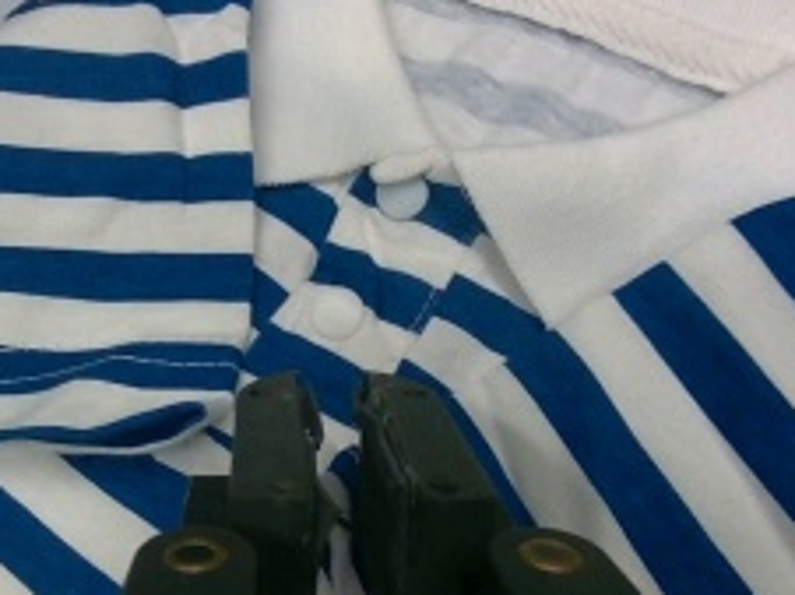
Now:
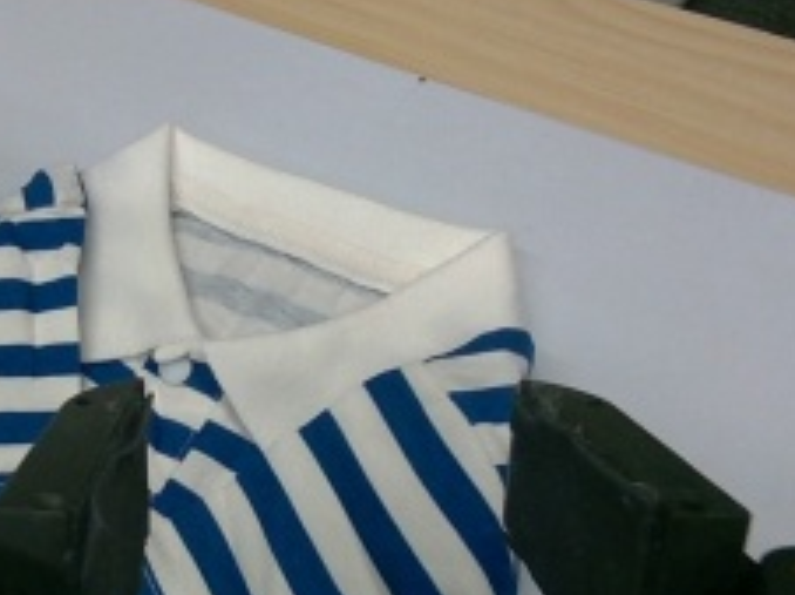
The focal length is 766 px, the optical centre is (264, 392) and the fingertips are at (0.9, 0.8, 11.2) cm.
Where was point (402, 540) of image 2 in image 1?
out of view
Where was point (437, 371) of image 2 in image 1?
out of view
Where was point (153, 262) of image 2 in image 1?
[357, 41]
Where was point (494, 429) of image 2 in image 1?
out of view
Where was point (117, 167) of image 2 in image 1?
out of view
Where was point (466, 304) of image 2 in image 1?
out of view
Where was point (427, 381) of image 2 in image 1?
out of view
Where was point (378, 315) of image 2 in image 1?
[727, 121]
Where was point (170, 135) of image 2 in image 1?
out of view
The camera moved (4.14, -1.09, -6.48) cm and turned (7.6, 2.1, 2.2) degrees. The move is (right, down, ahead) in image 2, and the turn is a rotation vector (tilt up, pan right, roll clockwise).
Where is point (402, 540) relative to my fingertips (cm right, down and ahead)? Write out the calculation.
In image 1: out of view, so can't triangulate
Depth by eye ≈ 16.2 cm
Right of the camera = (x - centre x) × depth / focal length = (402 - 264) × 16.2 / 766 = 2.9 cm
Down from the camera = (y - centre y) × depth / focal length = (540 - 392) × 16.2 / 766 = 3.1 cm
Offset = (right, down, depth) - fingertips = (2.9, 3.1, 16.2) - (0.9, 0.8, 11.2) = (2.0, 2.3, 5.0) cm
Between the fingers? no
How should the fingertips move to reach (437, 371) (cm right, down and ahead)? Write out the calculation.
In image 1: out of view, so can't triangulate
Depth by eye ≈ 17.8 cm
Right of the camera = (x - centre x) × depth / focal length = (437 - 264) × 17.8 / 766 = 4.0 cm
Down from the camera = (y - centre y) × depth / focal length = (371 - 392) × 17.8 / 766 = -0.5 cm
Offset = (right, down, depth) - fingertips = (4.0, -0.5, 17.8) - (0.9, 0.8, 11.2) = (3.1, -1.3, 6.6) cm
Between the fingers? no
